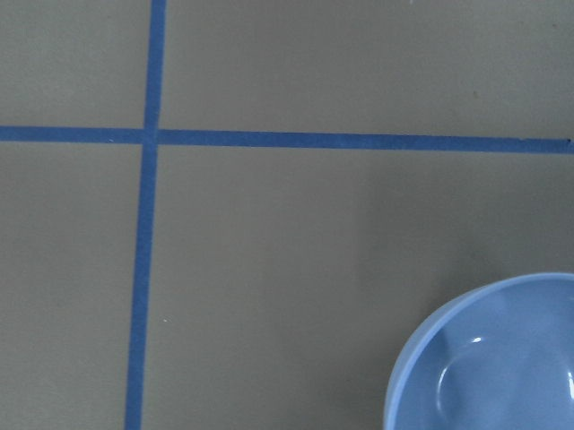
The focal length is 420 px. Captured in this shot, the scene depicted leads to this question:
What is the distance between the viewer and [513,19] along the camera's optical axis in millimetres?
272

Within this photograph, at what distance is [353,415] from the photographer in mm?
251

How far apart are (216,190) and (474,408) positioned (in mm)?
202

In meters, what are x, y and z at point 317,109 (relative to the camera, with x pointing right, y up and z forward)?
(0.019, 0.068, 0.265)

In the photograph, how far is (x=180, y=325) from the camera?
0.254 m

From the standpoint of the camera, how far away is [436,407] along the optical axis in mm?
242

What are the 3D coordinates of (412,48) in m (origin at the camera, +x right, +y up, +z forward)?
(0.081, 0.109, 0.269)

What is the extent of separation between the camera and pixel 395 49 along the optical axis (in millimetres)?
269

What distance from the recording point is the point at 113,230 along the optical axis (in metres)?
0.258

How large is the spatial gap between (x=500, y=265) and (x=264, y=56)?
199 mm

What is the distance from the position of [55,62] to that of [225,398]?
23.8 centimetres

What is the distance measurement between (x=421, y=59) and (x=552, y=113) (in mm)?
90

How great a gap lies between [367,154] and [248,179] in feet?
0.250

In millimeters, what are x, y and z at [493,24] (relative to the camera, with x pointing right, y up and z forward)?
(135, 126, 271)

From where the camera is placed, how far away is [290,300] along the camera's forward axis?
0.839ft

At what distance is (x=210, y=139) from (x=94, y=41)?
0.099 metres

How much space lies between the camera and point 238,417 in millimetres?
250

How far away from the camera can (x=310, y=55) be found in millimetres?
268
